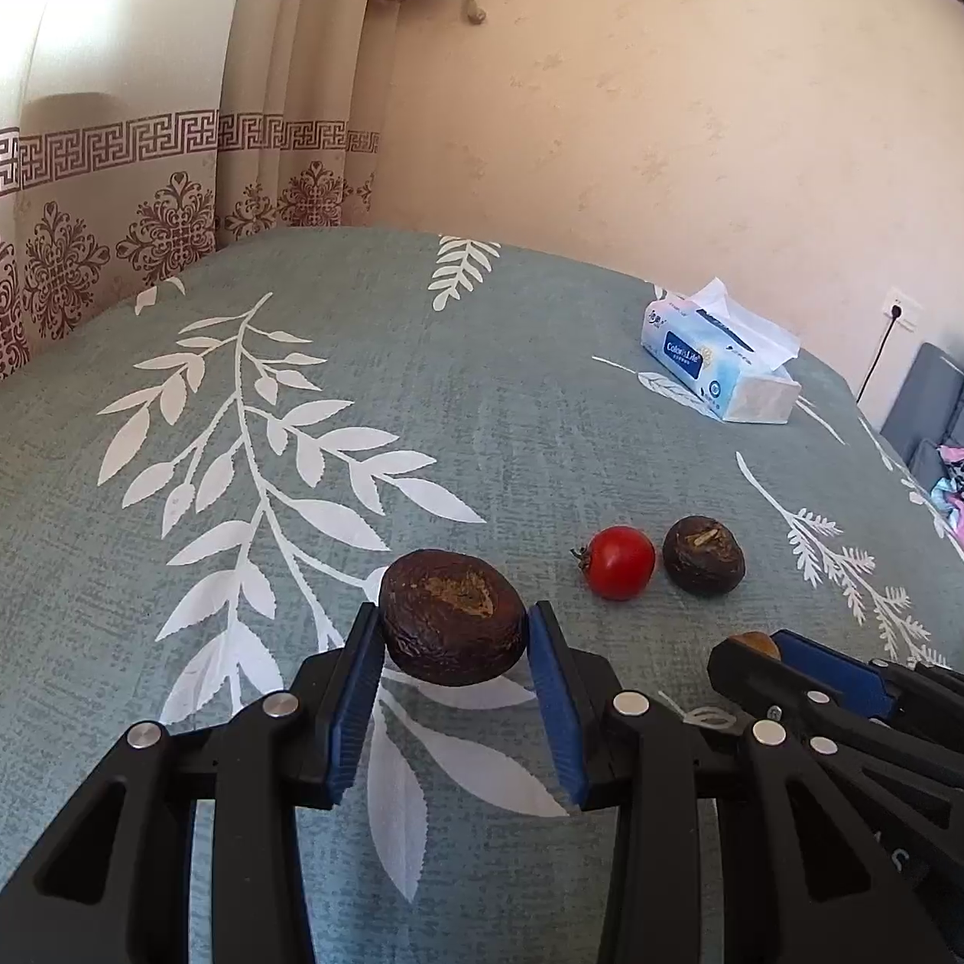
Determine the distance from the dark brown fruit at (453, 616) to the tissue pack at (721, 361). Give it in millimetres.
295
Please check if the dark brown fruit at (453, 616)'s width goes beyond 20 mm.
yes
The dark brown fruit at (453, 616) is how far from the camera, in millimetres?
112
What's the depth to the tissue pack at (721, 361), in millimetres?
294
